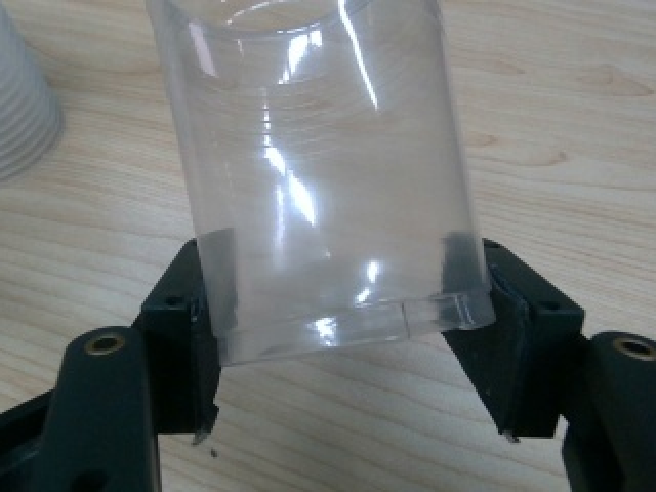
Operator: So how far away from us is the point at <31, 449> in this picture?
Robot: About 2.4 in.
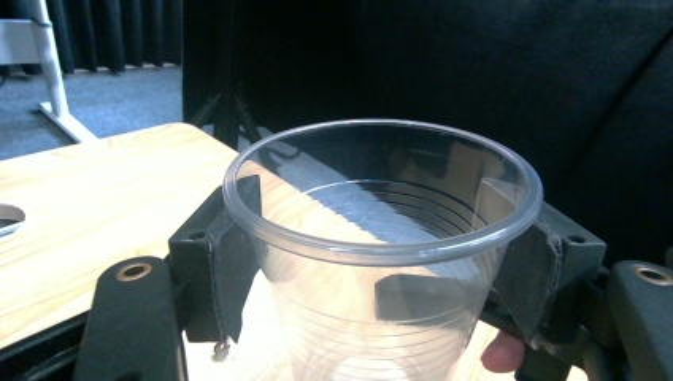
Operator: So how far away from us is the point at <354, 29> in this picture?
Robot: About 44.8 in.
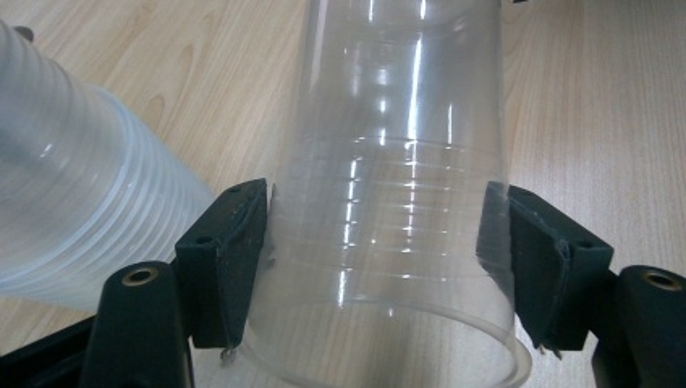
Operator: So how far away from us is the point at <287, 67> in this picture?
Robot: About 9.6 in.
